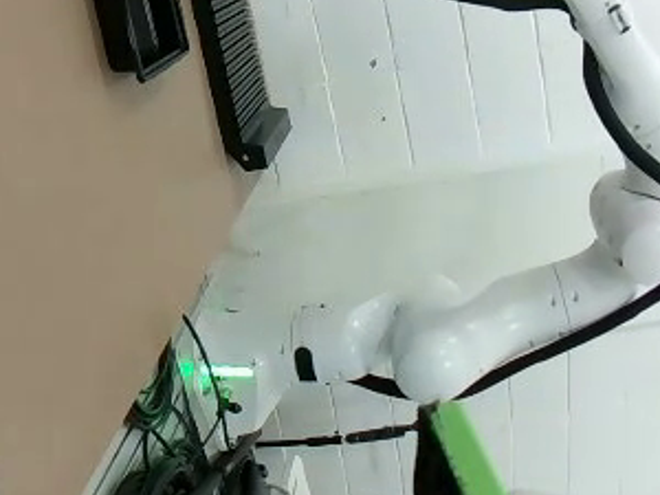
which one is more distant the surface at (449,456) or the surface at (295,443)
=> surface at (295,443)
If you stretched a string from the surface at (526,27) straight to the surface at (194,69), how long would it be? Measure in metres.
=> 1.37
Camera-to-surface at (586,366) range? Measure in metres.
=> 2.30
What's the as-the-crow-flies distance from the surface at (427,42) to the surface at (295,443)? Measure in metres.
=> 1.24
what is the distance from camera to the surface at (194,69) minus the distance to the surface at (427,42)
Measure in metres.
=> -1.18
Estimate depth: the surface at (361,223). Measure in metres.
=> 2.19
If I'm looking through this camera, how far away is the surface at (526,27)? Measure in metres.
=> 1.97
